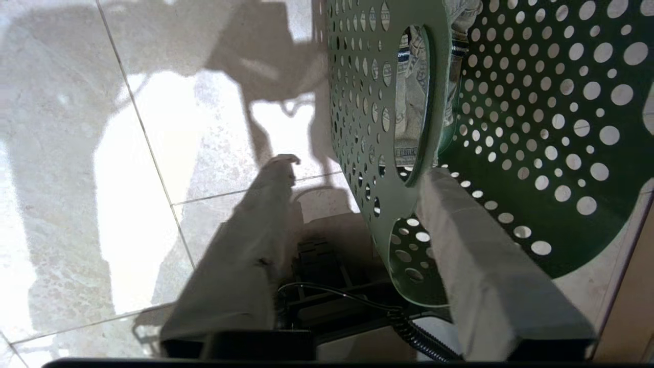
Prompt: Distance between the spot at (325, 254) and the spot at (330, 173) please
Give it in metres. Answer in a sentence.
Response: Between the spot at (325, 254) and the spot at (330, 173), the distance is 0.143 m.

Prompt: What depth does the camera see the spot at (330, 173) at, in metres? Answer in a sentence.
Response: The camera is separated from the spot at (330, 173) by 0.594 m.

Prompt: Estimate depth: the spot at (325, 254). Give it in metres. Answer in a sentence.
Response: From the lens, the spot at (325, 254) is about 0.566 m away.

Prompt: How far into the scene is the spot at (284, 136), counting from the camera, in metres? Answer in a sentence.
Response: The estimated depth of the spot at (284, 136) from the camera is 0.557 m.

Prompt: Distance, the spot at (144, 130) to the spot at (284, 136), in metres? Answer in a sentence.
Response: distance from the spot at (144, 130) to the spot at (284, 136) is roughly 0.214 m

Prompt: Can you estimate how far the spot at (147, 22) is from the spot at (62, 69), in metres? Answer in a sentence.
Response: The Euclidean distance from the spot at (62, 69) to the spot at (147, 22) measures 0.131 m.

